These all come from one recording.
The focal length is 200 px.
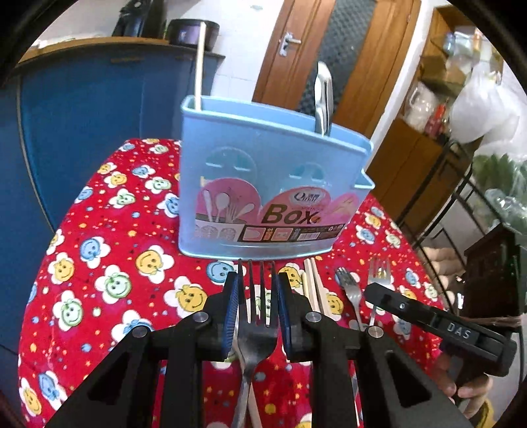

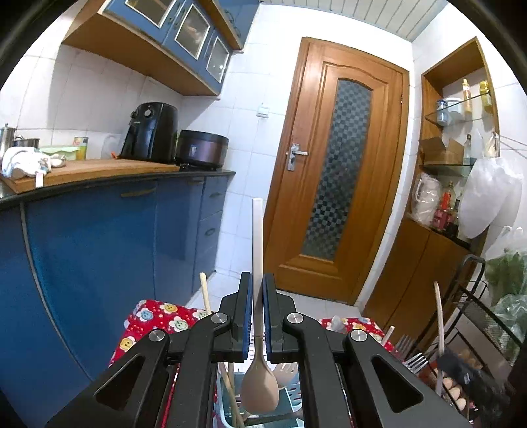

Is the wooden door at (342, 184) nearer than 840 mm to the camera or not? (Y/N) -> N
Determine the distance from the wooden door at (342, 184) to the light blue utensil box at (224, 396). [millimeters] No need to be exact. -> Estimated: 1337 mm.
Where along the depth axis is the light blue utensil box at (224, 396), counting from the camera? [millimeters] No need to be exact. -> Around 127 mm.
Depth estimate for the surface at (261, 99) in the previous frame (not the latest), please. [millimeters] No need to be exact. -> 1160 mm from the camera.
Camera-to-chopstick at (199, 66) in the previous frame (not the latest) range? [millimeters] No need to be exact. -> Somewhere near 133 mm.
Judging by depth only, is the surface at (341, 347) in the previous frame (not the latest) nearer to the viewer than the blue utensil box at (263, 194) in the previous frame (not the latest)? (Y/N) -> Y
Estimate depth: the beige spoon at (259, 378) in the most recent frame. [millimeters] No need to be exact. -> Roughly 109 mm from the viewpoint.
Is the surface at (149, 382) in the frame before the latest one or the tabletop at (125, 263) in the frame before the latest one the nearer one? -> The surface at (149, 382) in the frame before the latest one is closer to the camera.
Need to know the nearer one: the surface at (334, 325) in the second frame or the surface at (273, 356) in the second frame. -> I'd say the surface at (273, 356) in the second frame.
